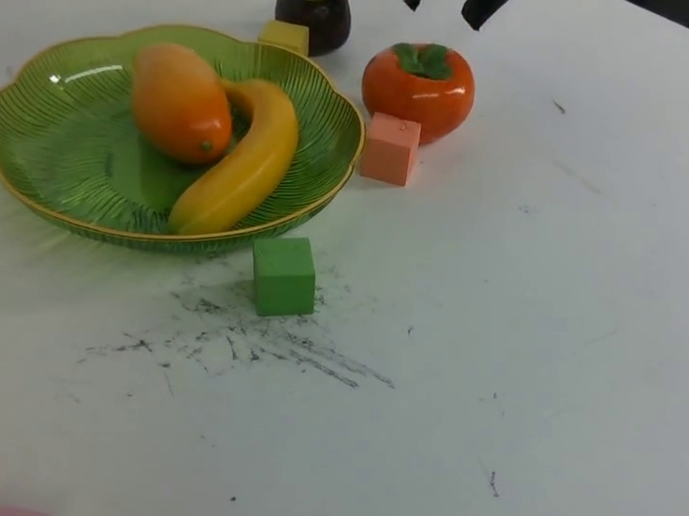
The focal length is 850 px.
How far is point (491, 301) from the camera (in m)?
0.565
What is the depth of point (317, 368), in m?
0.515
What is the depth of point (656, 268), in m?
0.602
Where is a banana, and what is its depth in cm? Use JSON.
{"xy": [242, 180], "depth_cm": 54.5}
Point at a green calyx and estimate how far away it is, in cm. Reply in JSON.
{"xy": [422, 59], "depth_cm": 63.7}
